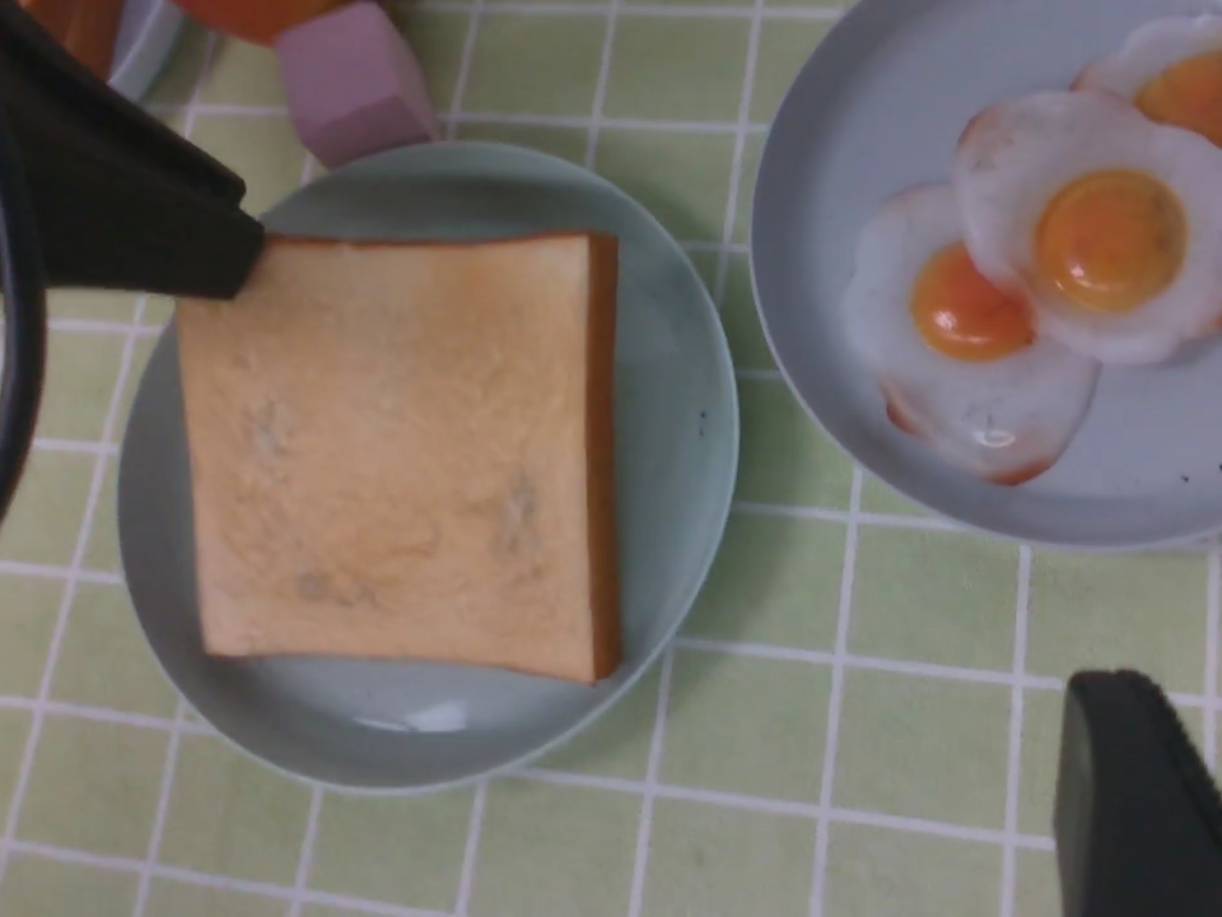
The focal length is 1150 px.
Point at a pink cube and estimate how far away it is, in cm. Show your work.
Position in the image: (351, 74)
Edge pixels: (288, 105), (416, 63)
Size in the image = √((416 − 288)² + (105 − 63)²) = 135 px
True size ≈ 4.0 cm
Depth = focal length × true size / size in the image = 1150 × 4.0 / 135 = 34.1 cm
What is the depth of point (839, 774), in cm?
30.7
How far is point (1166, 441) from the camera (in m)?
0.312
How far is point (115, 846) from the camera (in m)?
0.335
